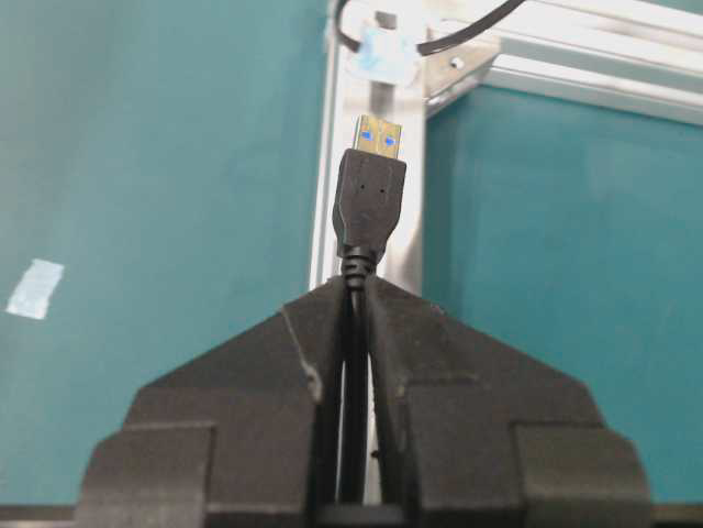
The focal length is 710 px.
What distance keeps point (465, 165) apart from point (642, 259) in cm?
7.3

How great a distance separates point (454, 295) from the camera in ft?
0.77

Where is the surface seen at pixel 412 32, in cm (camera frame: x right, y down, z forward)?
(2.1, -7.9, 23.3)

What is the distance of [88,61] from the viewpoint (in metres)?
0.24

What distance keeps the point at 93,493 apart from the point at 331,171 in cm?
15.7

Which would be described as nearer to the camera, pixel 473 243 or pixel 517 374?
pixel 517 374

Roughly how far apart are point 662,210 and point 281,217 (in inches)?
5.73

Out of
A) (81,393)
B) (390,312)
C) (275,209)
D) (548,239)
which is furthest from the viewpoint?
(548,239)

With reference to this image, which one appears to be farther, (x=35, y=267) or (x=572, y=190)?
(x=572, y=190)

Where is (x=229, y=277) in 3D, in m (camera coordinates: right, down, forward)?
(-0.036, 0.001, 0.220)

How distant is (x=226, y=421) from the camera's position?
0.243ft

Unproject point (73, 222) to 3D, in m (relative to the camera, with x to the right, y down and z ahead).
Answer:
(-0.083, -0.016, 0.215)

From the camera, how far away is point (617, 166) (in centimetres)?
27.2

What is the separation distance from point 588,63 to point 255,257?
0.14 m

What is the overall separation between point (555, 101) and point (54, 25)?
0.603 feet

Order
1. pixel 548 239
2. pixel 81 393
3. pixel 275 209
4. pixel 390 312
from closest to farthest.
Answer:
1. pixel 390 312
2. pixel 81 393
3. pixel 275 209
4. pixel 548 239

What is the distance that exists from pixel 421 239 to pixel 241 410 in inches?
5.55

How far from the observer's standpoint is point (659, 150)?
0.919ft

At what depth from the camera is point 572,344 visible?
23.9 centimetres

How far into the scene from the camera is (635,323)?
248 millimetres

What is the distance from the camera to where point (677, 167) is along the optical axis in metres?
0.28

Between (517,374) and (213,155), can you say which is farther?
(213,155)

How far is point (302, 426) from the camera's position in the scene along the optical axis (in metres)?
0.07
